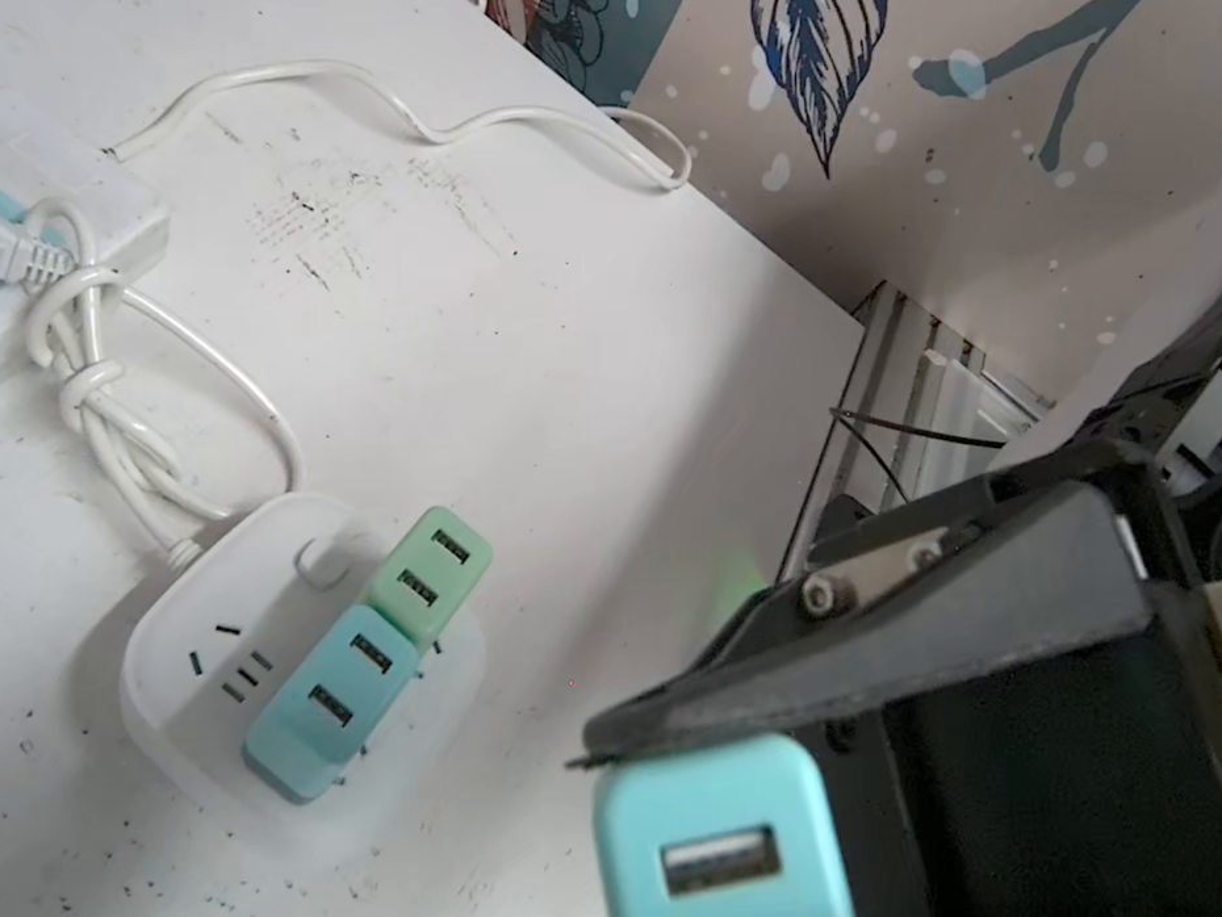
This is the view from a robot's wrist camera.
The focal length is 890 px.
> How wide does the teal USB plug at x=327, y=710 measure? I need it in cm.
~2.5 cm
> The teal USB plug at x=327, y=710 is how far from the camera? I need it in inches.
~9.3 in
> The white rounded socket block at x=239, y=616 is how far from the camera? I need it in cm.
~28.5 cm
